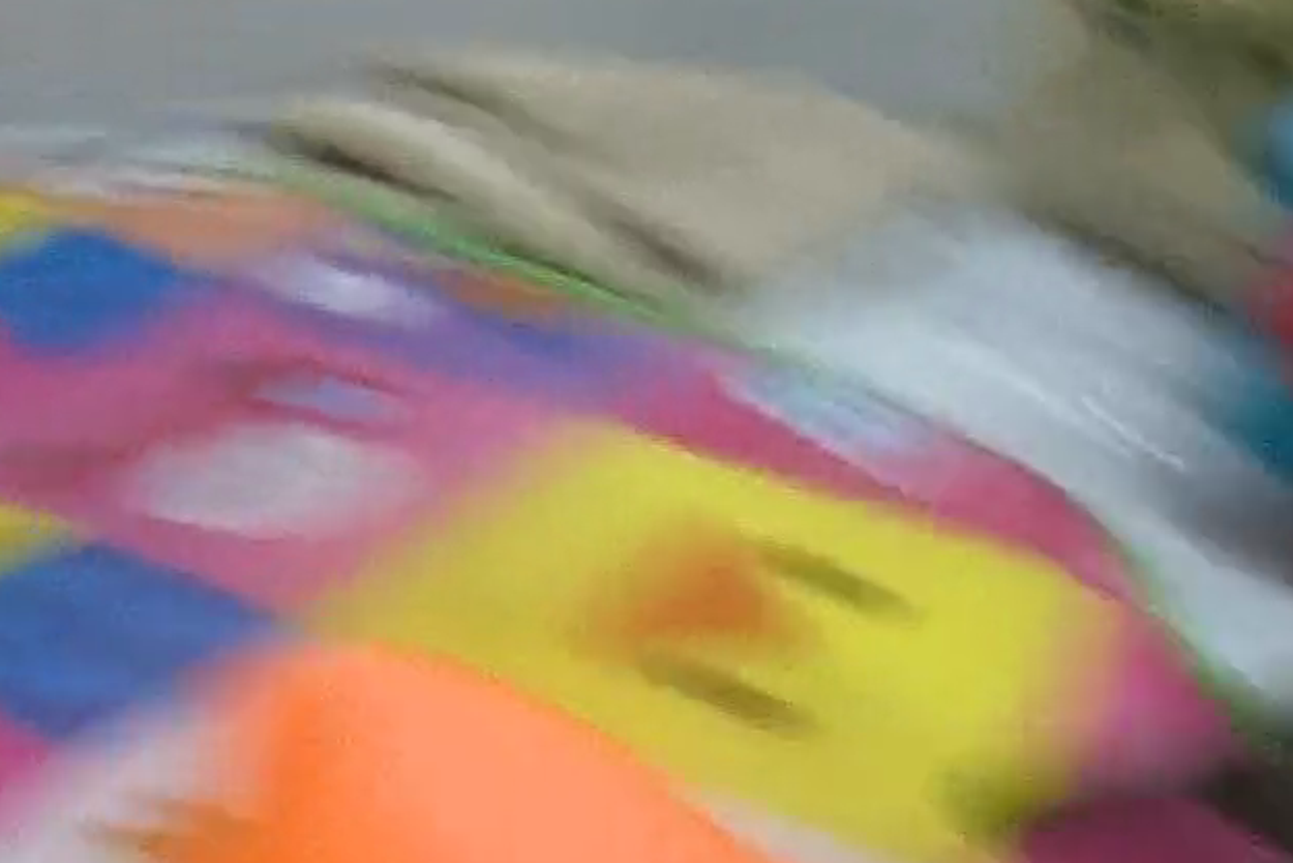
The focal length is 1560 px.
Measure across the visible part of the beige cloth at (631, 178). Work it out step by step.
Physical span ~ 33.2 cm
Opposite edges: (278, 140), (891, 206)
Apparent span = sqrt((891 - 278)**2 + (206 - 140)**2) = 617 px
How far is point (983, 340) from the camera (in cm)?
74.7
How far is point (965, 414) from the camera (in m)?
0.656
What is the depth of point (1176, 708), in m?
0.465
